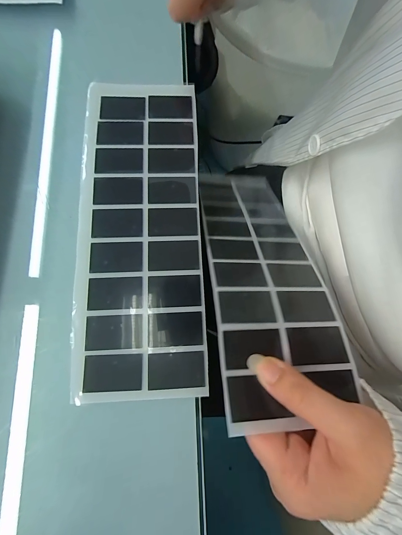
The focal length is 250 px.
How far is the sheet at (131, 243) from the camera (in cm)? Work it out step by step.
Edge pixels: (139, 86), (139, 399)
Real size ≈ 25.8 cm
Apparent size = 399 − 86 = 313 px
Distance from the camera = focal length × real size ÷ apparent size = 250 × 25.8 ÷ 313 = 20.6 cm
